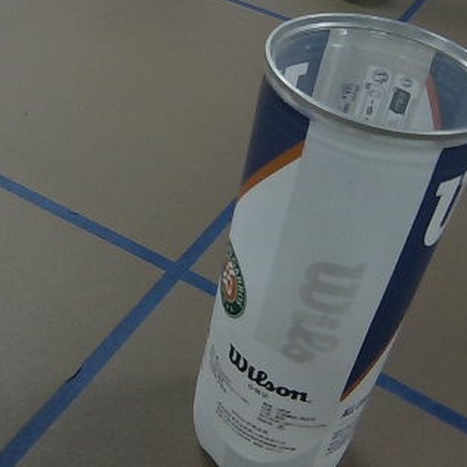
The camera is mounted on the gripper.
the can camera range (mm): 210
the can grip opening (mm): 69
